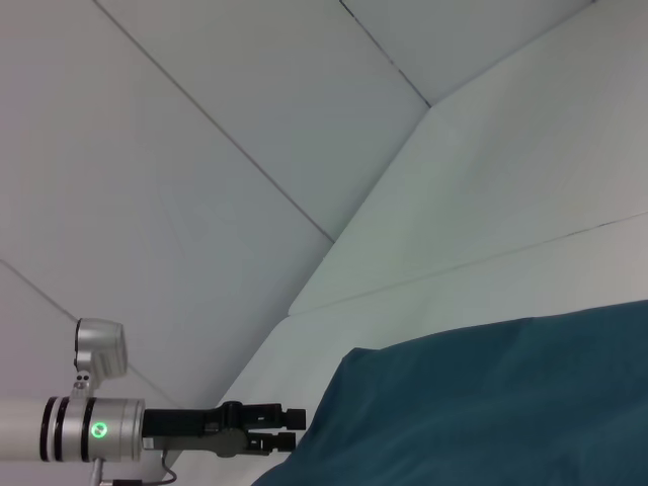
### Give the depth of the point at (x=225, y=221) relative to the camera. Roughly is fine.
~1.06 meters.

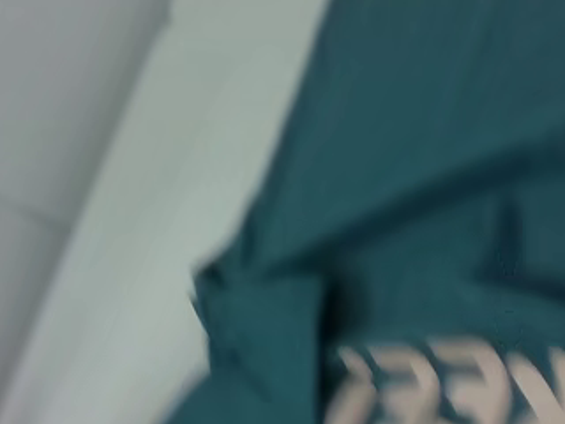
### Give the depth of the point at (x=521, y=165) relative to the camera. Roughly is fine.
~0.43 meters.

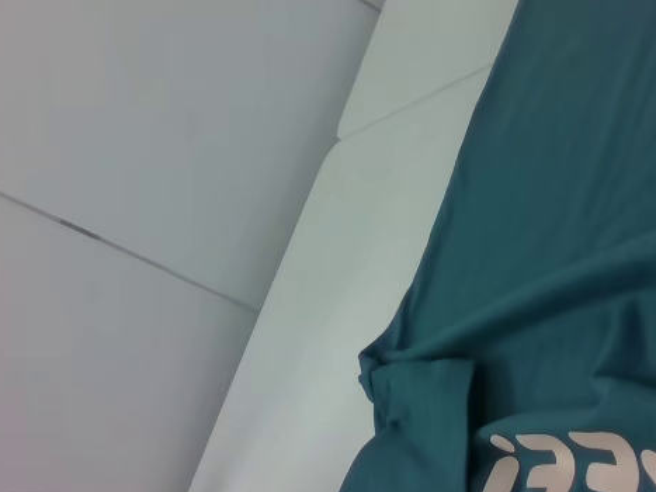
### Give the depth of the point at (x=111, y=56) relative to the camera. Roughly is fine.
~0.93 meters.

